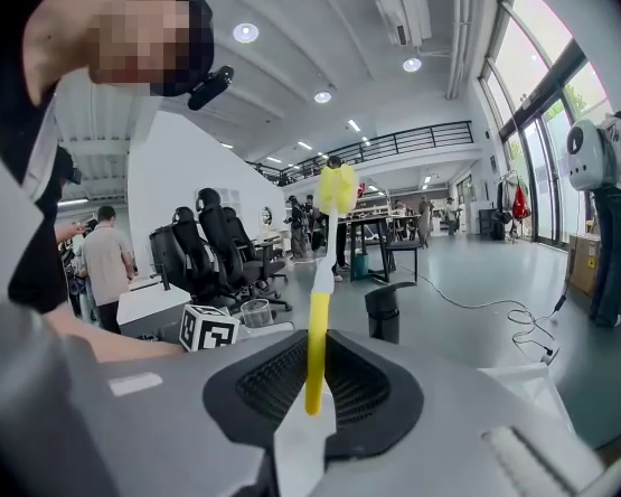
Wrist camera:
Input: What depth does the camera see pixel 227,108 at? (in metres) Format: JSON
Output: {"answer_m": 4.88}
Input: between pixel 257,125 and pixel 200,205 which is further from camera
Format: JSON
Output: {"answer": "pixel 257,125"}
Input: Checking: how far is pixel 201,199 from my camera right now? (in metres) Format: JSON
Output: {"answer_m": 1.16}
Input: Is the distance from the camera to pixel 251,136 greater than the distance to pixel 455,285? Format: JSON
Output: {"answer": true}
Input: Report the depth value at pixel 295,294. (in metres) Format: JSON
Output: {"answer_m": 1.87}
